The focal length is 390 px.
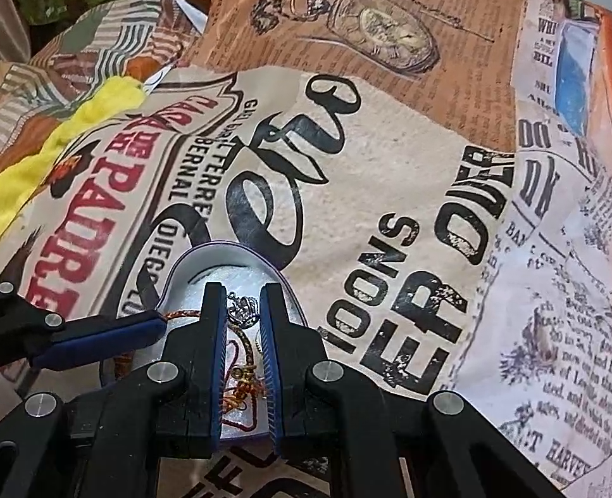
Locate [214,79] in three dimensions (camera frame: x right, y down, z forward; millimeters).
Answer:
(-92, -176, 372)

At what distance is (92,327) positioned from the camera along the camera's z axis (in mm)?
136

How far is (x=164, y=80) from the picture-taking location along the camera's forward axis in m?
0.38

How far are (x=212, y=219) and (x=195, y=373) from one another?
15.4cm

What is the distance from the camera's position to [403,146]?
0.863 ft

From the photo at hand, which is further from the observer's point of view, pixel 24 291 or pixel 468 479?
pixel 24 291

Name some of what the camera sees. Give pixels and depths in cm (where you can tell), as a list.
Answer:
- bedspread (405, 174): 25.0 cm
- tin (197, 269): 19.3 cm
- yellow cloth (52, 151)
- small silver charm (244, 309): 18.4 cm

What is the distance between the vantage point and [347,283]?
21.2 cm

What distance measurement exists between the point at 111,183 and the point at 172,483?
18.8 cm

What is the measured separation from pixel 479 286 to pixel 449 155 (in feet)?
0.34

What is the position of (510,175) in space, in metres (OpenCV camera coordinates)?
(0.141, -0.045, 0.238)

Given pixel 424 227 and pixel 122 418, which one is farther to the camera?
pixel 424 227

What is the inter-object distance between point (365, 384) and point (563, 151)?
0.965 ft

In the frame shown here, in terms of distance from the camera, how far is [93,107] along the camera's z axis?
43.0 cm

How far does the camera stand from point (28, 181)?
35.5 centimetres

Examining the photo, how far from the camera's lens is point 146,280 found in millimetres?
214

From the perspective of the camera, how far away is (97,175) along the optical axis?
233mm

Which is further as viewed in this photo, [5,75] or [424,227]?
[5,75]
